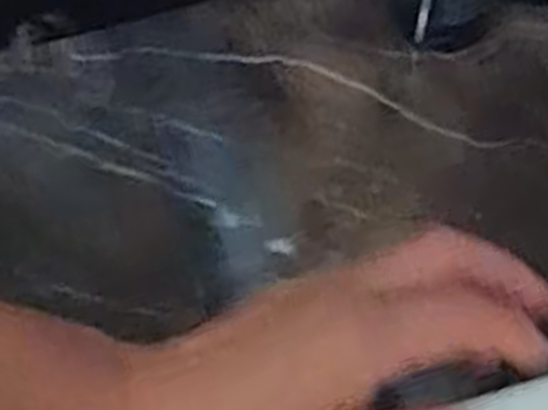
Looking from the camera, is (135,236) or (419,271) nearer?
(419,271)

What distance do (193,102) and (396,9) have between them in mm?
138

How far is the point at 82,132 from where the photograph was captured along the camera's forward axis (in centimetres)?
63.2

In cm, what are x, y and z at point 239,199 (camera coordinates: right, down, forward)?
(-1.9, -0.3, 61.8)

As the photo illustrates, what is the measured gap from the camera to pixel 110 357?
1.131 ft

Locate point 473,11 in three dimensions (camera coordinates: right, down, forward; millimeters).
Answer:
(116, -113, 626)

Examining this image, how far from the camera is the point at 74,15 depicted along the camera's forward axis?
2.112 ft

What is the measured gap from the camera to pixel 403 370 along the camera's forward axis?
35.6 centimetres

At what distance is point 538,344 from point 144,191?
290 mm

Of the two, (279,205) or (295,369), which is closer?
(295,369)

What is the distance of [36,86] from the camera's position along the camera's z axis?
0.644 m

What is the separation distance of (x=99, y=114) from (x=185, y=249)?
0.096 metres

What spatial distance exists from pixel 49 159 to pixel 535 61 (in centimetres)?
29.1

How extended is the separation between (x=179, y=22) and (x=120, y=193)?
11.6 cm

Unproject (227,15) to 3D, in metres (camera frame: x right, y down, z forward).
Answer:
(-0.029, -0.116, 0.666)

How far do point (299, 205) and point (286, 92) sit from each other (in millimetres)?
71

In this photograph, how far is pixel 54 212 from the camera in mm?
620

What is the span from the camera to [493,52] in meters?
0.650

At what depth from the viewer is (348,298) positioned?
0.362 metres

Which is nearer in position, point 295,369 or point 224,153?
point 295,369

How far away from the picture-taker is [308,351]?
0.345 m
